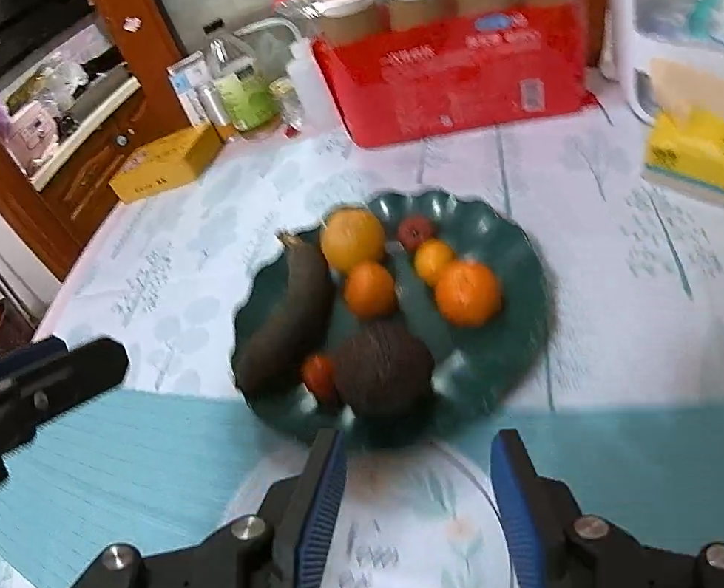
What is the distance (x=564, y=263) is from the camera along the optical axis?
328mm

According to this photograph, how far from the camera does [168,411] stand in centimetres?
36.4

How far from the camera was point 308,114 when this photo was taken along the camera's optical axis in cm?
59.9

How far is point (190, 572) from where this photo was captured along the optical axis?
6.7 cm

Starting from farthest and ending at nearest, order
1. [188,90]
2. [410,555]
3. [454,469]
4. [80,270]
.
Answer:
[188,90] → [80,270] → [454,469] → [410,555]

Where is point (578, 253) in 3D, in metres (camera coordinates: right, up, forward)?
(0.171, 0.035, 0.330)

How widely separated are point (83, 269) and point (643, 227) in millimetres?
718

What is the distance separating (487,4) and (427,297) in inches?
11.61

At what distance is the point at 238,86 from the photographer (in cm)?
58.4

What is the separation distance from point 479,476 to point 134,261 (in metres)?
0.508

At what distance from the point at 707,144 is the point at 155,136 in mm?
1875

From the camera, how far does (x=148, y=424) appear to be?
36.2 centimetres

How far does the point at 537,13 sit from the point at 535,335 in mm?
322

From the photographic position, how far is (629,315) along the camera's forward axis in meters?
0.280

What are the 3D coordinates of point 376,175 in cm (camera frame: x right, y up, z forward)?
(1.4, 13.0, 48.4)

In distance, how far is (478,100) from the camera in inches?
17.69

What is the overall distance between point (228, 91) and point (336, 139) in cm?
18.6

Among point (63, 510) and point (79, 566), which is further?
point (63, 510)

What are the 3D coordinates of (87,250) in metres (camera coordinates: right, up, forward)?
(-0.452, 0.077, 0.642)

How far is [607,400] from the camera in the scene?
9.81 inches

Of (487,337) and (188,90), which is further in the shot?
(188,90)

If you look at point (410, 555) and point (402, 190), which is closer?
point (410, 555)

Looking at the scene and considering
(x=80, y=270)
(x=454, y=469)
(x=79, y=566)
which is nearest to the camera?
(x=454, y=469)
